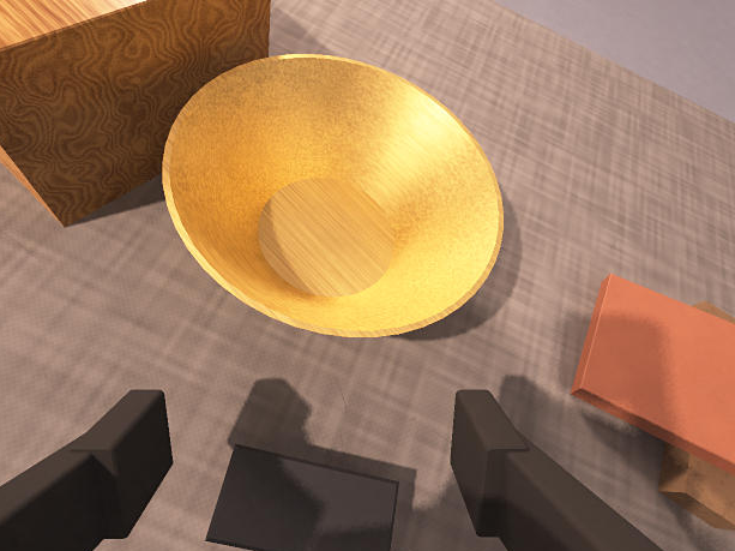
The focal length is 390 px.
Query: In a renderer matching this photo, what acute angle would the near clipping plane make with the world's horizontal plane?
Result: 30 deg.
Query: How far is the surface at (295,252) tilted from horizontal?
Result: 0 deg.
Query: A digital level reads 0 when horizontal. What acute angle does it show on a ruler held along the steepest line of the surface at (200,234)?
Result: 56 deg.
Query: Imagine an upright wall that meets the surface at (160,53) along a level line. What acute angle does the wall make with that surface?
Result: 0 deg.
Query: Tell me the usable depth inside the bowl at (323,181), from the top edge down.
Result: 4.6 centimetres.
